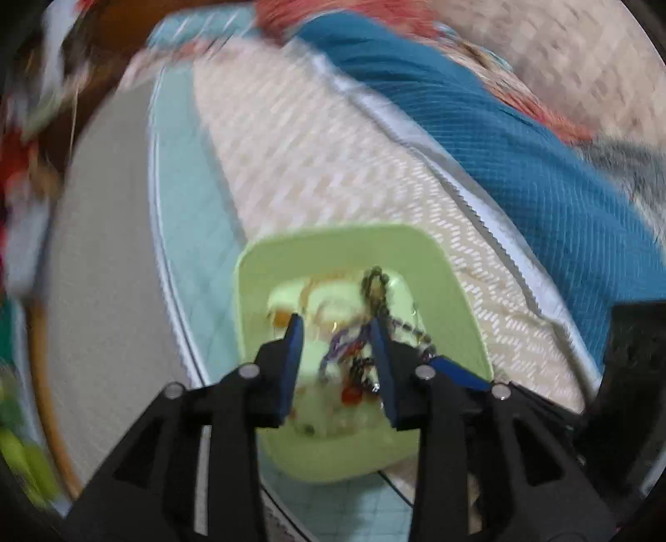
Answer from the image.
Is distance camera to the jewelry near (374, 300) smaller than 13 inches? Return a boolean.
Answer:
true
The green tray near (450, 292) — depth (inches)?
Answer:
That's 8.0 inches.
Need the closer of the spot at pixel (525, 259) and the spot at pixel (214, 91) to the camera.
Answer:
The spot at pixel (525, 259), I think.
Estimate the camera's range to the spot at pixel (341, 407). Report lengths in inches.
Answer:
Depth: 7.0 inches.
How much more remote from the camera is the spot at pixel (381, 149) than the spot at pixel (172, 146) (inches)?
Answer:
My estimate is 3.1 inches.
